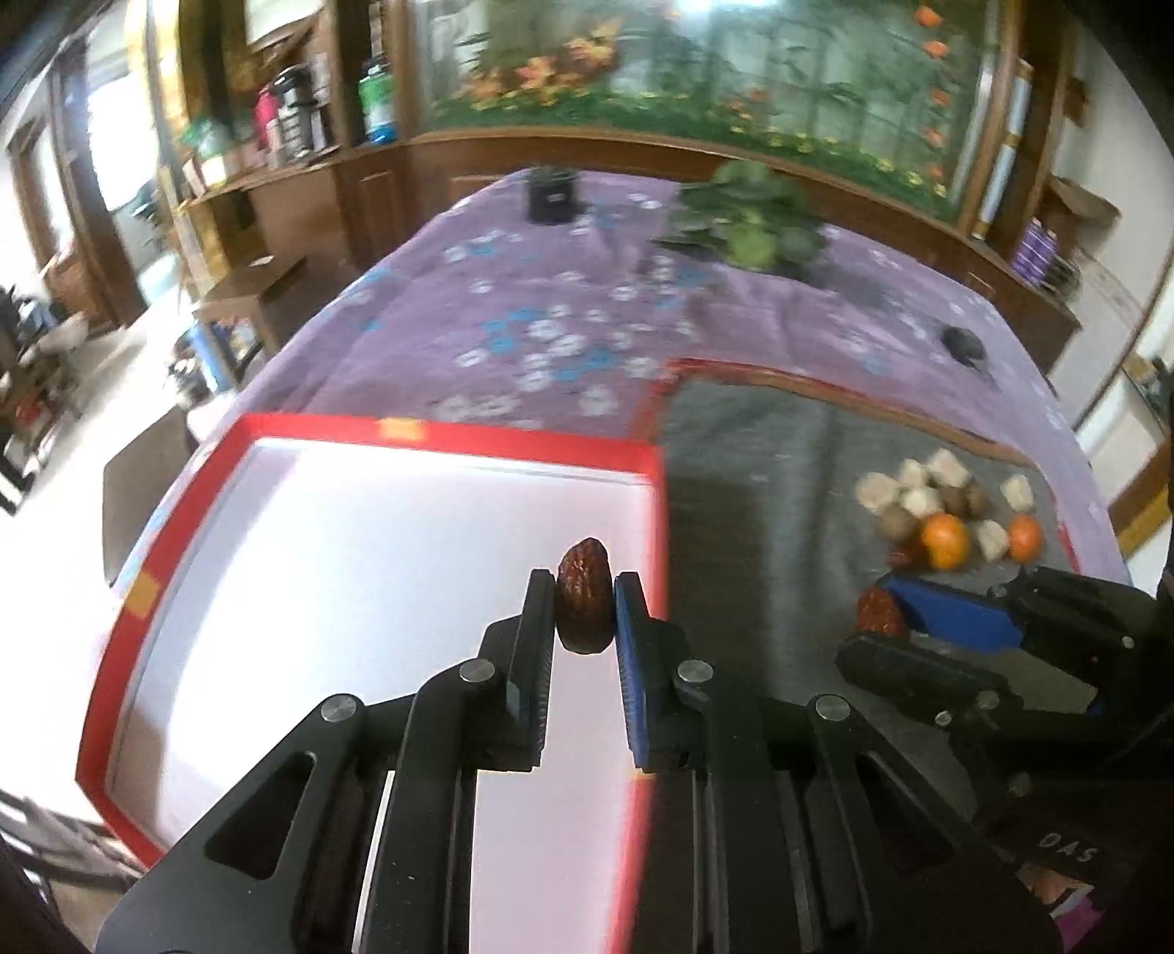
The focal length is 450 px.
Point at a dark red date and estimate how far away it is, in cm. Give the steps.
Location: (584, 606)
Endpoints: (585, 539), (585, 654)
Size in the image = 654 - 539 = 115 px
Physical size ≈ 3.0 cm
Depth = focal length × physical size / size in the image = 450 × 3.0 / 115 = 11.7 cm
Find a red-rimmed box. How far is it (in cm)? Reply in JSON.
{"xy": [456, 432], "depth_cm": 22.1}
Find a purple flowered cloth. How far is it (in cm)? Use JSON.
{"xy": [529, 322], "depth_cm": 32.7}
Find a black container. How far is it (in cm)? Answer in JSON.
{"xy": [552, 192], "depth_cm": 42.6}
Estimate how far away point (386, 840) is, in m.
0.04
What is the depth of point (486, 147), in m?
1.02
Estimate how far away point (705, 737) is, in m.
0.06
